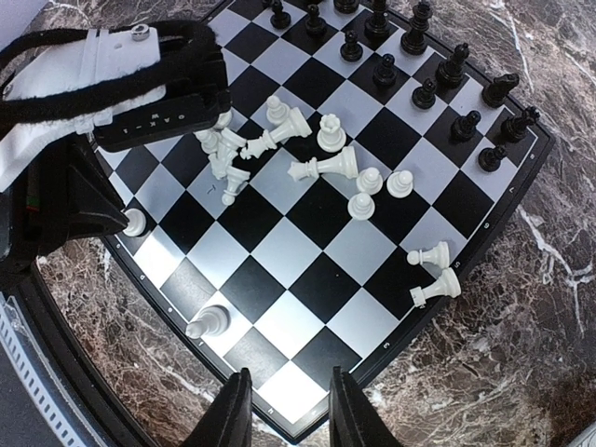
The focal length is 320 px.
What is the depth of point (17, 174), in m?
0.080
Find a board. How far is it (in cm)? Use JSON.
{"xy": [311, 281], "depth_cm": 18.8}
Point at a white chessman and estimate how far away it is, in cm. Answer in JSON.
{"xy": [445, 286], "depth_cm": 16.2}
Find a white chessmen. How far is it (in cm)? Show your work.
Pixel: (331, 137)
Edges: (318, 133), (345, 133)
Size in the image = 345 - 318 = 27 px
Actual size ≈ 1.6 cm
Depth = focal length * actual size / size in the image = 320 * 1.6 / 27 = 19.0 cm
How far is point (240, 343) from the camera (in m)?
0.190
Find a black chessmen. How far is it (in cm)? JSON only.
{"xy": [414, 46], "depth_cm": 18.6}
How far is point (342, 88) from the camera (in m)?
0.197
